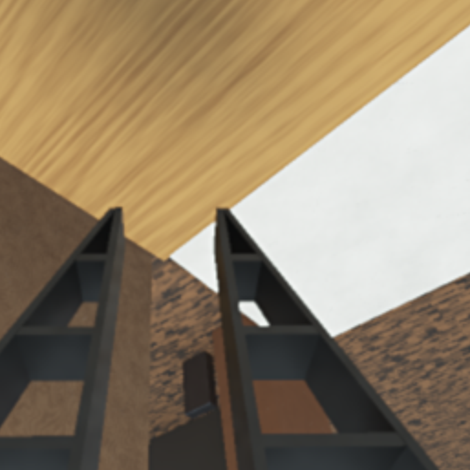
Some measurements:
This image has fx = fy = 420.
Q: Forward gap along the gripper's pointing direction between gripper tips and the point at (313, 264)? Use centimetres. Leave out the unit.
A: 24.1
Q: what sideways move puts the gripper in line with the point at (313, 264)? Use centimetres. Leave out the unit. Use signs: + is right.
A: 15.4
